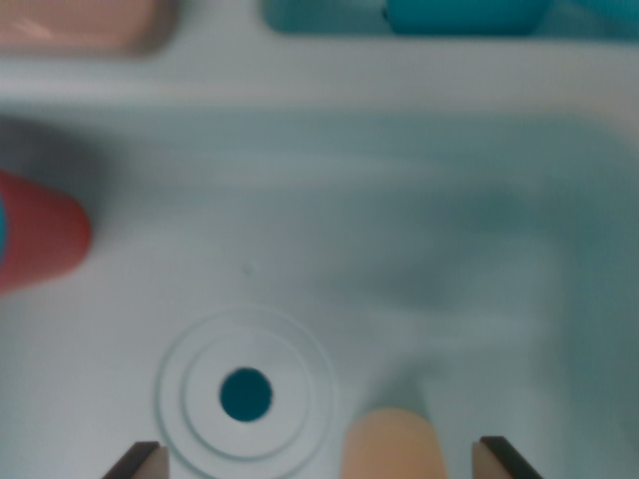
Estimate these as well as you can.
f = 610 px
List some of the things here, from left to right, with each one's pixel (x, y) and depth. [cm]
red cup: [48, 235], 17.3 cm
blue object: [246, 394], 20.5 cm

